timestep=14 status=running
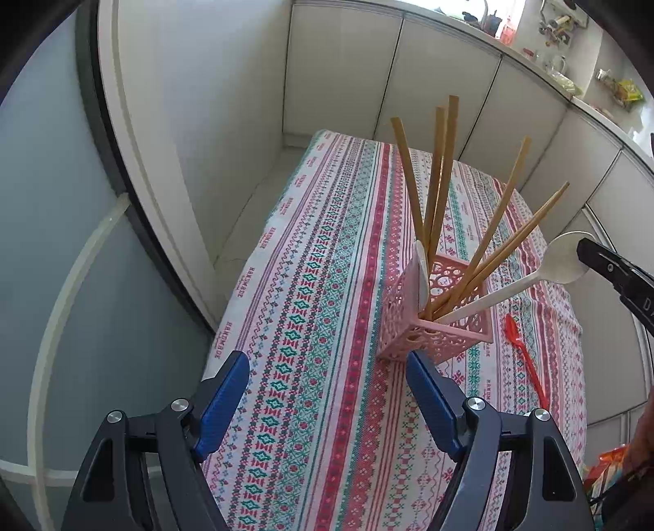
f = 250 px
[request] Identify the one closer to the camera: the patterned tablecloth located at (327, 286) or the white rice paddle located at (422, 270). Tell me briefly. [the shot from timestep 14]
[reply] Going with the white rice paddle.
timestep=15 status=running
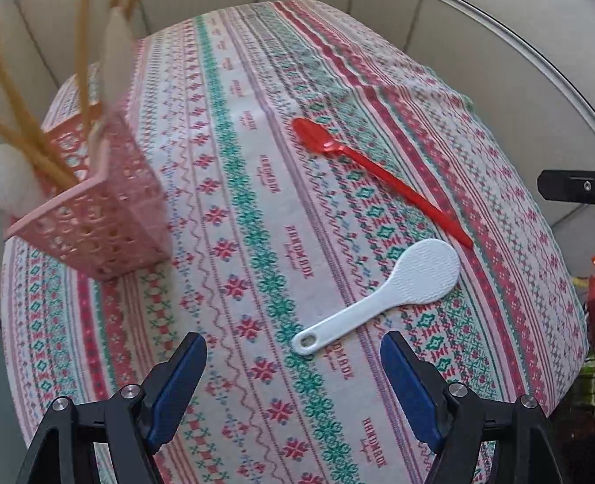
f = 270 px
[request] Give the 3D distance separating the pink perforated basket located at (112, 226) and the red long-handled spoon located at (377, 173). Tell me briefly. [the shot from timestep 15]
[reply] That's roughly 7.6 inches.
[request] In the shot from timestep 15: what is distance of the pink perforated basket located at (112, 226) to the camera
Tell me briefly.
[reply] Its depth is about 4.8 inches.
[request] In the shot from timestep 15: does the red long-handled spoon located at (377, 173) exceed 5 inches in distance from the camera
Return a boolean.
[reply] true
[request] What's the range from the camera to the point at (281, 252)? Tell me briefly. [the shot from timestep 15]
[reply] It's roughly 7.4 inches from the lens.
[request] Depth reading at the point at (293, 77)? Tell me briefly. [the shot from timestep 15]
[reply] Roughly 11.2 inches from the viewpoint.
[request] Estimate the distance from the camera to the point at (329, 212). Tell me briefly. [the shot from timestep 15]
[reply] About 8.0 inches from the camera.
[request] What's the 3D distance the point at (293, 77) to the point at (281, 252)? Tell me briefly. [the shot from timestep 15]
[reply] Somewhere around 8.9 inches.
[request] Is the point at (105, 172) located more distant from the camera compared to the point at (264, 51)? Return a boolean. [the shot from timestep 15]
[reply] false
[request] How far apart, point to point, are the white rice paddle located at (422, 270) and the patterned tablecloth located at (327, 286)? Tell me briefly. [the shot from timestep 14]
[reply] Just about 5.5 inches.
